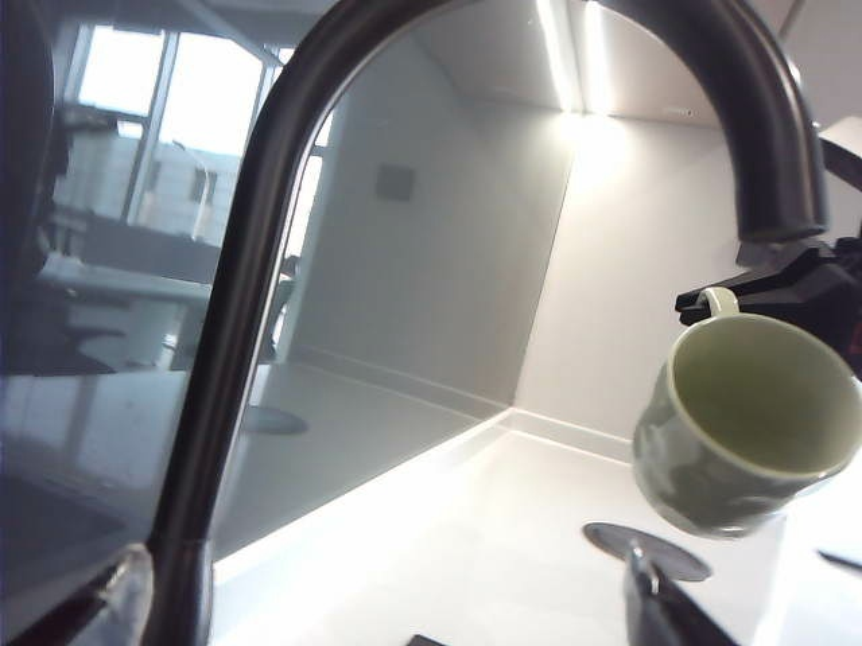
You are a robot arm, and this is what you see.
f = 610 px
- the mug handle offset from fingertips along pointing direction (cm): 25.1
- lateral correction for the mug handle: right
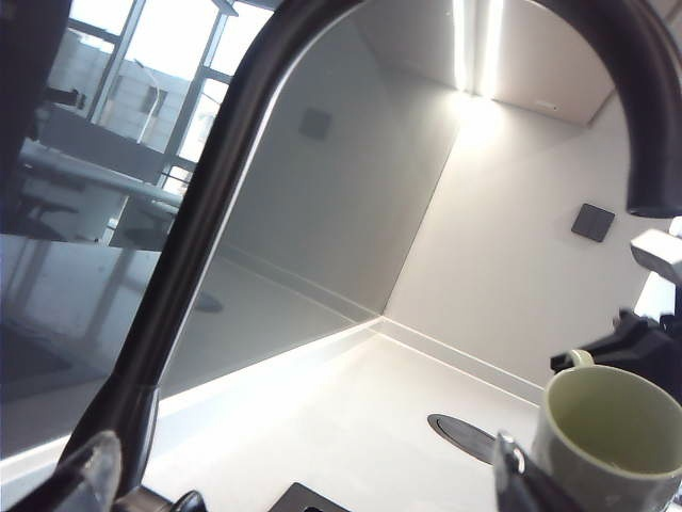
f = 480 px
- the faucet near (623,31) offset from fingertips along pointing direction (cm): 13.1
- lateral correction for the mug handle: right
